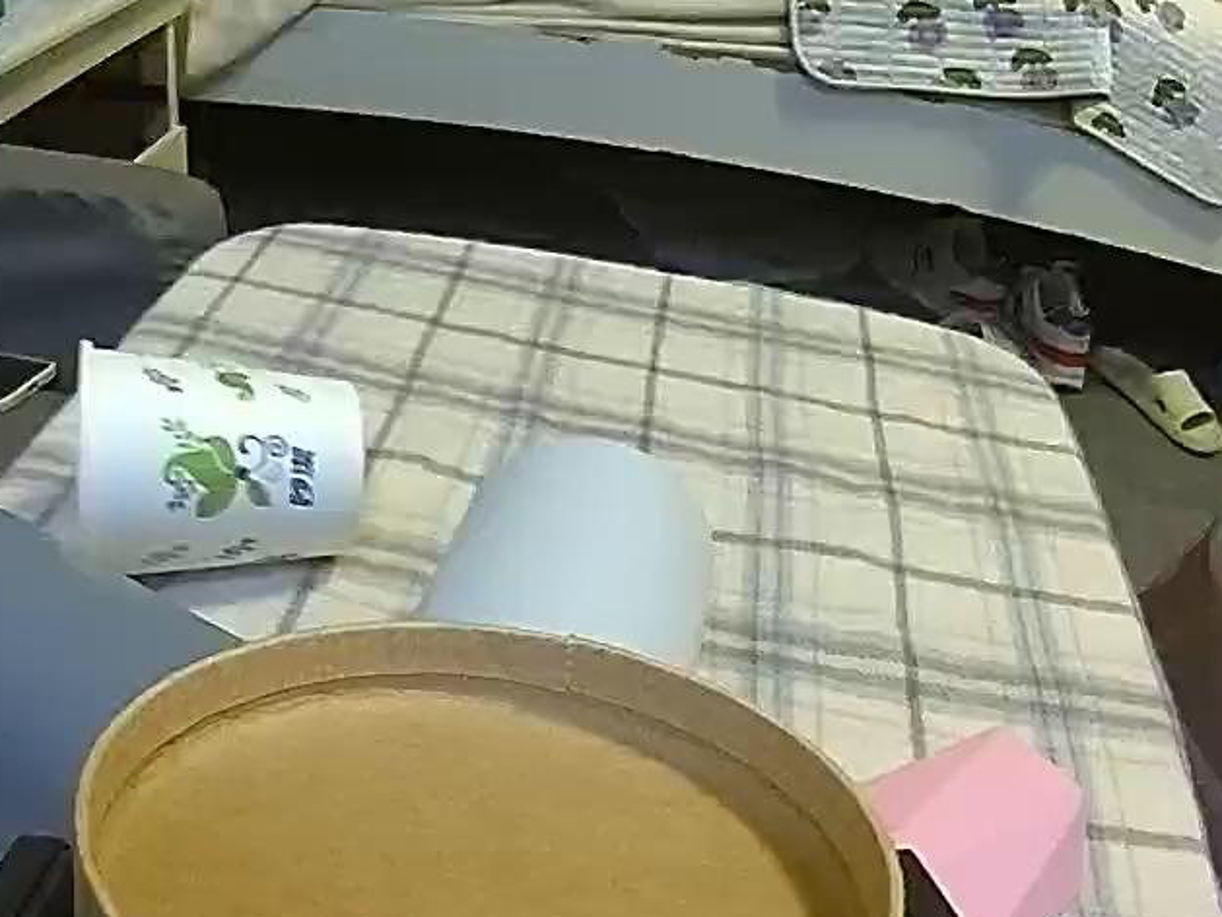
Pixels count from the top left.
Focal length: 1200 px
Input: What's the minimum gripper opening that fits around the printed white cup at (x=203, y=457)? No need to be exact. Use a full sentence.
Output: Side to side, the width of the printed white cup at (x=203, y=457) is about 80 mm.
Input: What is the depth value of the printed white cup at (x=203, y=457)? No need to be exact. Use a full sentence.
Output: The printed white cup at (x=203, y=457) sits 322 mm from the camera.
